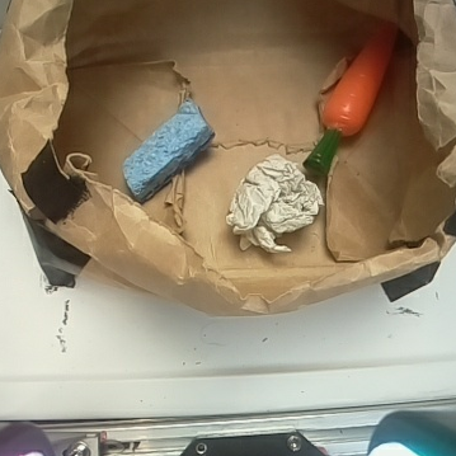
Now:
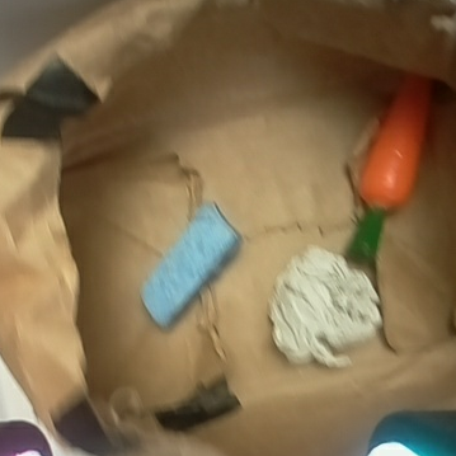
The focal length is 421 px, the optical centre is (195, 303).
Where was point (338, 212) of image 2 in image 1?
[304, 137]
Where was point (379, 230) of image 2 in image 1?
[334, 150]
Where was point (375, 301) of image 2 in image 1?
[318, 200]
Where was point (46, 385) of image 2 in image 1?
[23, 153]
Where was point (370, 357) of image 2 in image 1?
[311, 258]
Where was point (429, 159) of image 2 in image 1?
[387, 102]
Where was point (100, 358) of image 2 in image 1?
hidden
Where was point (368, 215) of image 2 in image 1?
[326, 136]
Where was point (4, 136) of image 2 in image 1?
out of view
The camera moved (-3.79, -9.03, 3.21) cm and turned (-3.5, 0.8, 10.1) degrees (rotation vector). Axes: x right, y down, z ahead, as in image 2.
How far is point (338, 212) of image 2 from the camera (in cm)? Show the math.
Same point in image 1: (304, 137)
Lens distortion: small
With the camera's turn undone = (304, 137) rotated by (3.5, -0.8, -10.1) degrees = (267, 91)
Parallax in y = 91 - 212 = -121 px
Pixels from centre = 91 - 303 = -212 px
Depth = (focal length · move down - pixels from centre · move ahead) / parallax = (421 · (-9.03) - (-212) · 3.21) / (-121) = (-3801.63 - (-680.52)) / (-121) = -3121.11 / (-121) = 25.8 cm
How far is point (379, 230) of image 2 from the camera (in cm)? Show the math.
Same point in image 1: (334, 150)
Lens distortion: small
With the camera's turn undone = (334, 150) rotated by (3.5, -0.8, -10.1) degrees = (299, 99)
Parallax in y = 99 - 230 = -131 px
Pixels from centre = 99 - 303 = -204 px
Depth = (focal length · move down - pixels from centre · move ahead) / parallax = (421 · (-9.03) - (-204) · 3.21) / (-131) = (-3801.63 - (-654.84)) / (-131) = -3146.79 / (-131) = 24.0 cm
